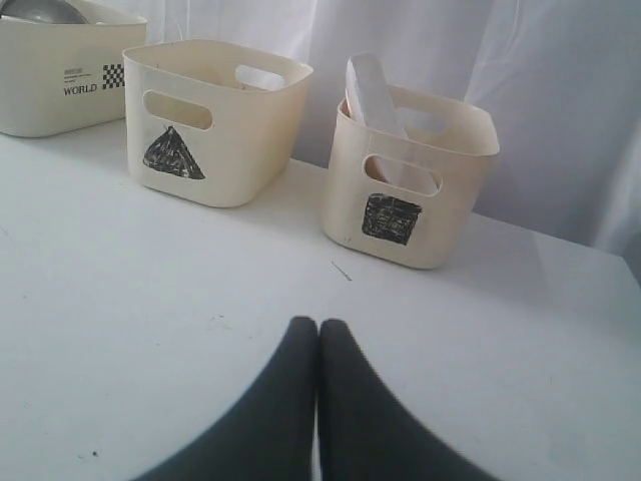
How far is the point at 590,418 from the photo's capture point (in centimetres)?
38.1

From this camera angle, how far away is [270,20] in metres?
0.777

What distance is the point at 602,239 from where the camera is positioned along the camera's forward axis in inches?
29.74

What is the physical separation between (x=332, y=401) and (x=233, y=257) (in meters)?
0.420

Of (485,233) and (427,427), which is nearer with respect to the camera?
(427,427)

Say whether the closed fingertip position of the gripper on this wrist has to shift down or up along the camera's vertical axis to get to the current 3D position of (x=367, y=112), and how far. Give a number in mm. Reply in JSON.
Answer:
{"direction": "up", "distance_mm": 137}

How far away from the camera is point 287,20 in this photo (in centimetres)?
76.6

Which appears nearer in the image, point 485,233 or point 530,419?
point 530,419

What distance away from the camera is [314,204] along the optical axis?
0.632m

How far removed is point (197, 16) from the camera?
815mm

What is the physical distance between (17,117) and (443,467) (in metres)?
0.698

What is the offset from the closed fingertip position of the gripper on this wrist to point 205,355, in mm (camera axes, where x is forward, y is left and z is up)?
(248, 84, -71)

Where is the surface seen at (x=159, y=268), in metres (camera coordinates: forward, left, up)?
(0.456, 0.147, -0.047)

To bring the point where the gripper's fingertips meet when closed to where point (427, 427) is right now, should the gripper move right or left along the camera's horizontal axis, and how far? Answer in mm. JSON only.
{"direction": "right", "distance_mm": 75}

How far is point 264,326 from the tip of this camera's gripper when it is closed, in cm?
29.7

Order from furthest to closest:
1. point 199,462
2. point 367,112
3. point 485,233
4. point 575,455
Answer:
point 485,233
point 367,112
point 575,455
point 199,462

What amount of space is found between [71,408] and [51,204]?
279 mm

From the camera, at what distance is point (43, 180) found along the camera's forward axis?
56.5 cm

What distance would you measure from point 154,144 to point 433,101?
1.236ft

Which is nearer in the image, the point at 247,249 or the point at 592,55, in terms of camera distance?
the point at 247,249

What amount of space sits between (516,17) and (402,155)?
1.117 ft

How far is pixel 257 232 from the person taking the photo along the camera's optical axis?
1.779 ft

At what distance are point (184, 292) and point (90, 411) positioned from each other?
134mm

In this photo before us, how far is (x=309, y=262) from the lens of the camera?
50.9 cm

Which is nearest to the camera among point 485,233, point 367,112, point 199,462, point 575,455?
point 199,462

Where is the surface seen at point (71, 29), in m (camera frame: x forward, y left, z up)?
(0.617, 0.307, 0.232)

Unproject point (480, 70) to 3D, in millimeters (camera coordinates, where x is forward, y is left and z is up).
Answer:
(710, -230, 209)
